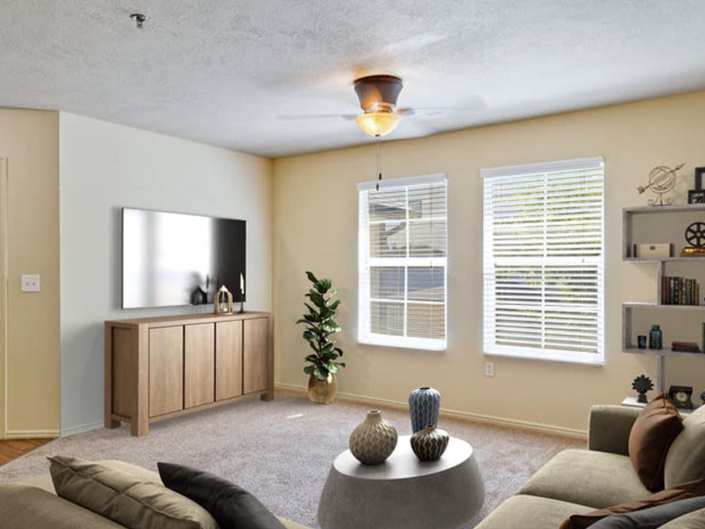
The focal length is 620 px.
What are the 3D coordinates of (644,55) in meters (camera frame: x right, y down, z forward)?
(1.61, -1.15, 3.69)

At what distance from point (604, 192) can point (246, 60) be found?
8.93ft

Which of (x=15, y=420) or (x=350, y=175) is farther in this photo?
(x=350, y=175)

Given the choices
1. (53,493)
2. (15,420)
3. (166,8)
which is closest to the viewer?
(53,493)

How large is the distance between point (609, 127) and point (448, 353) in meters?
2.12

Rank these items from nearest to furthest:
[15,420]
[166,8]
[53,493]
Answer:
[53,493] → [166,8] → [15,420]

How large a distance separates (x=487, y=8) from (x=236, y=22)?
3.87ft

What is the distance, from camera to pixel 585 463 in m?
2.58

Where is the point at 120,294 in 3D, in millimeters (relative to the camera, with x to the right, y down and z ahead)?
(-1901, 243, 4985)

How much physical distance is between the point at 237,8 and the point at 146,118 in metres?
2.20

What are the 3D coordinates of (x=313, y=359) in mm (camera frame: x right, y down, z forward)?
(-373, 890, 5764)

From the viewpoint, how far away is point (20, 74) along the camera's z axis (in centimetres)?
377

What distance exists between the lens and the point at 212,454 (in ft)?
13.5

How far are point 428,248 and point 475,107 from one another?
1.34m

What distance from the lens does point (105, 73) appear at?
12.5 ft

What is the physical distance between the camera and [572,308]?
190 inches

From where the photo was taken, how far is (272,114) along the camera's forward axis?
4.78 m

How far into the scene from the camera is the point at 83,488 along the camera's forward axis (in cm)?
145

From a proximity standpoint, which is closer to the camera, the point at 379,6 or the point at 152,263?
the point at 379,6

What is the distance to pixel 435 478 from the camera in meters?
2.72

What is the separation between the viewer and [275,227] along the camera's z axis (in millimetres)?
6552

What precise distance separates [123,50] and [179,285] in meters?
2.42
